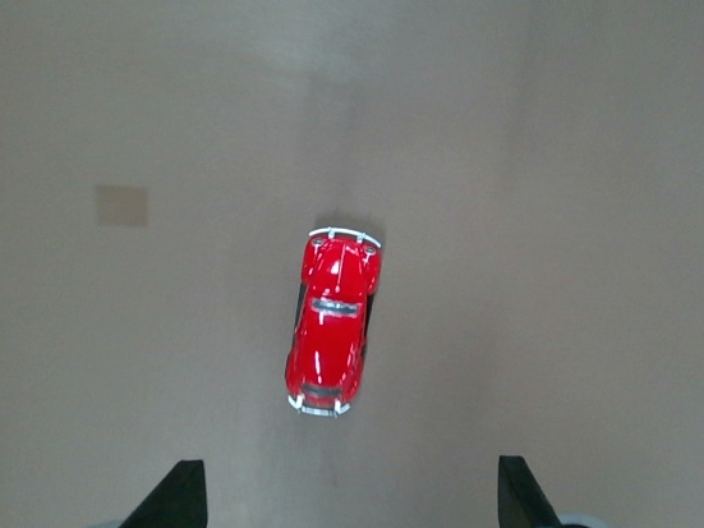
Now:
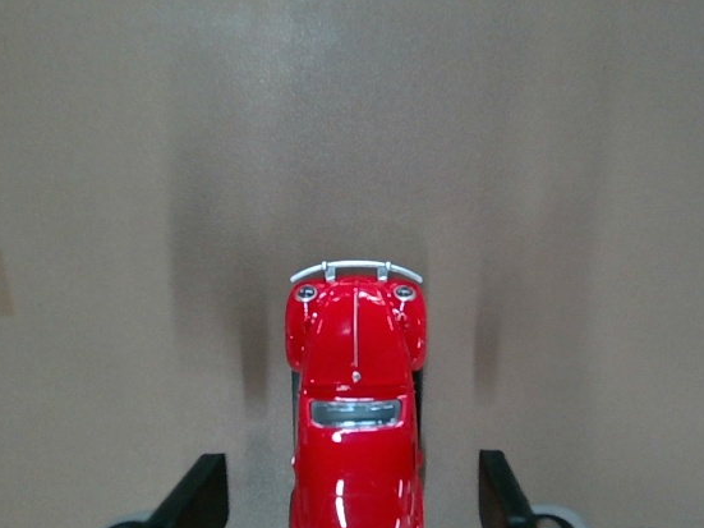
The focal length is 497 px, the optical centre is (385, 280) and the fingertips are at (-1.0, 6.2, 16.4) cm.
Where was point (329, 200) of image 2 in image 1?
[337, 193]
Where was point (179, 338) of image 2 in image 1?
[242, 254]
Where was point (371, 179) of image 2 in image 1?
[362, 186]
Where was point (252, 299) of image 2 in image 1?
[286, 240]
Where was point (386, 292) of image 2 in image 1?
[360, 249]
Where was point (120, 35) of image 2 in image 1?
[237, 86]
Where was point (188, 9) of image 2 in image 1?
[277, 77]
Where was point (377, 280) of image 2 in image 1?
[356, 242]
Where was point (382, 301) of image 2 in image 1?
[357, 253]
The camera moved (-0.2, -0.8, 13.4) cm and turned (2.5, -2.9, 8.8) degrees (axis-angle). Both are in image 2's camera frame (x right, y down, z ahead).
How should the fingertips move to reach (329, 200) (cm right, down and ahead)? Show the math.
Match in image 1: (337, 193)
Lens distortion: small
With the camera's turn undone = (337, 193) rotated by (-2.5, 2.9, -8.8) degrees = (351, 222)
Disparity in x = 351 − 329 = 22 px
Pixels from centre = 351 − 385 = -34 px
Depth = (focal length × move right − pixels from centre × move ahead) ÷ disparity = (497 × (-0.2) − (-34) × 13.4) ÷ 22 = (-99.4 − (-455.6)) ÷ 22 = 356.2 ÷ 22 = 16.2 cm
Right of the camera = (x − centre x) × depth ÷ focal length = (329 − 385) × 16.2 ÷ 497 = -1.8 cm
Down from the camera = (y − centre y) × depth ÷ focal length = (200 − 280) × 16.2 ÷ 497 = -2.6 cm
Offset = (right, down, depth) − fingertips = (-1.8, -2.6, 16.2) − (-1.0, 6.2, 16.4) = (-0.8, -8.8, -0.2) cm
Would the fingertips close on that exact spot? no
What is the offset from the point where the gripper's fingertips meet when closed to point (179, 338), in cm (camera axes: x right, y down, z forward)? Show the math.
Match in image 1: (242, 254)
Lens distortion: small
With the camera's turn undone = (242, 254) rotated by (-2.5, 2.9, -8.8) degrees = (268, 296)
Disparity in x = 268 − 179 = 89 px
Pixels from centre = 268 − 385 = -117 px
Depth = (focal length × move right − pixels from centre × move ahead) ÷ disparity = (497 × (-0.2) − (-117) × 13.4) ÷ 89 = (-99.4 − (-1567.8)) ÷ 89 = 1468.4 ÷ 89 = 16.5 cm
Right of the camera = (x − centre x) × depth ÷ focal length = (179 − 385) × 16.5 ÷ 497 = -6.8 cm
Down from the camera = (y − centre y) × depth ÷ focal length = (338 − 280) × 16.5 ÷ 497 = 1.9 cm
Offset = (right, down, depth) − fingertips = (-6.8, 1.9, 16.5) − (-1.0, 6.2, 16.4) = (-5.8, -4.3, 0.1) cm
Would the fingertips close on that exact spot? no
